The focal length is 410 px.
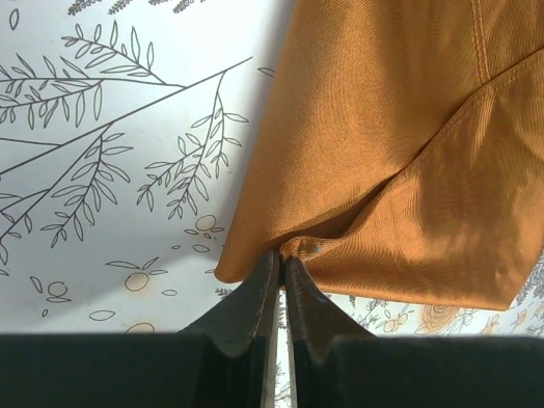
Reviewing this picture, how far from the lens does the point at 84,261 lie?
142 millimetres

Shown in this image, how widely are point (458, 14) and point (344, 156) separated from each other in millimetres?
87

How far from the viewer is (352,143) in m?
0.152

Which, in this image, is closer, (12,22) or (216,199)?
(12,22)

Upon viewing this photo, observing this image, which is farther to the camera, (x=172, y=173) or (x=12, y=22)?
(x=172, y=173)

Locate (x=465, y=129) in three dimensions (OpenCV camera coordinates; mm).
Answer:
(96, -37, 199)

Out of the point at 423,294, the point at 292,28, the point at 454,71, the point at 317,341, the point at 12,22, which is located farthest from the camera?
the point at 423,294

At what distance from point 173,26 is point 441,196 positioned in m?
0.146

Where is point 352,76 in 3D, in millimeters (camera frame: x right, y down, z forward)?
(28, -45, 143)

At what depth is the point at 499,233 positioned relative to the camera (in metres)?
0.233

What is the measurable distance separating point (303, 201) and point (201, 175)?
0.039 m

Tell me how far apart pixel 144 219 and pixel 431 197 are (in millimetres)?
134

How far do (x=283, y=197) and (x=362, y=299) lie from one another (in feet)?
0.345

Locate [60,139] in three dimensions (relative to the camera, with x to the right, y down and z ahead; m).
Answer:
(-0.064, -0.019, 0.125)

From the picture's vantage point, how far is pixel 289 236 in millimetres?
151

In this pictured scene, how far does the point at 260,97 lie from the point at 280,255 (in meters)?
0.059

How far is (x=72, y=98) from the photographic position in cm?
12.3

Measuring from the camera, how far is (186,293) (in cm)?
16.7

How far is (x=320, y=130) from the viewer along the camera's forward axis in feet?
0.468

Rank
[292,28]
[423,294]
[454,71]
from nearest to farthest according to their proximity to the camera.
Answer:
[292,28] → [454,71] → [423,294]

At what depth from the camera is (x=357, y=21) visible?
0.452ft

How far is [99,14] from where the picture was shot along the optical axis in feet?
0.389
